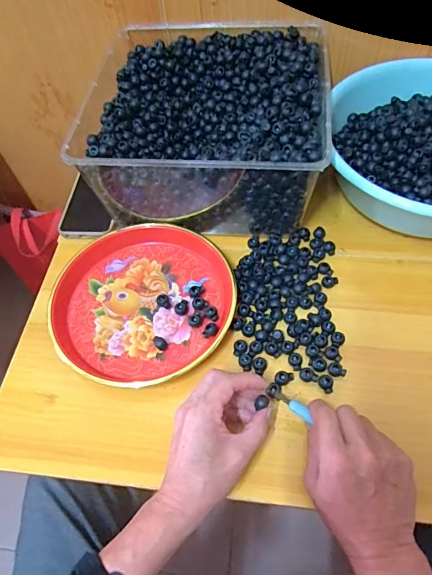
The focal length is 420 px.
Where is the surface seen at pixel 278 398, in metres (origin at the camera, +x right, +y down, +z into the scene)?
(0.066, 0.118, 0.445)

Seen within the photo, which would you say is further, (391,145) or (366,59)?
(366,59)

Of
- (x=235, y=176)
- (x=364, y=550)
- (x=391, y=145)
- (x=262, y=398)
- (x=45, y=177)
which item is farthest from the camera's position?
(x=45, y=177)

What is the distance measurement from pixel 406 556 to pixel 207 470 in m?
0.172

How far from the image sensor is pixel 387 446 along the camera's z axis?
1.206 feet

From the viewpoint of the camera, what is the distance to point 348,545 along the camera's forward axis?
13.65 inches

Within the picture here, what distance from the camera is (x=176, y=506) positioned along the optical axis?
348 mm

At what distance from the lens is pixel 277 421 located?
433 mm

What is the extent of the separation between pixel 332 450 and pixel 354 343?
5.77 inches

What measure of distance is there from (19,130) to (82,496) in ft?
2.050

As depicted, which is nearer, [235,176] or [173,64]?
[235,176]

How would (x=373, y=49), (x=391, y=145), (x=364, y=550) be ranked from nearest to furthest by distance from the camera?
(x=364, y=550)
(x=391, y=145)
(x=373, y=49)

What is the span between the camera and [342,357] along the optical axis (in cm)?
45.8

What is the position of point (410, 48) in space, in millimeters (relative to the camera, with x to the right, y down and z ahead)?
(258, -317, 554)

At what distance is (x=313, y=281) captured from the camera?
1.656 feet

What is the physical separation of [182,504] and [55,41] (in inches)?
24.76

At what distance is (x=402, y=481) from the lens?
0.358m

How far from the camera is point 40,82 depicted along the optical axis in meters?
0.648

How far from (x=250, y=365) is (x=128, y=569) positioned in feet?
0.713

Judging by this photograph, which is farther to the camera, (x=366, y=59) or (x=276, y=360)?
(x=366, y=59)

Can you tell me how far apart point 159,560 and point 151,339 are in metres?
0.223

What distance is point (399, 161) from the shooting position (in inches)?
19.98

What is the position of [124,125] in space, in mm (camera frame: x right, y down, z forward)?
(-114, -204, 526)
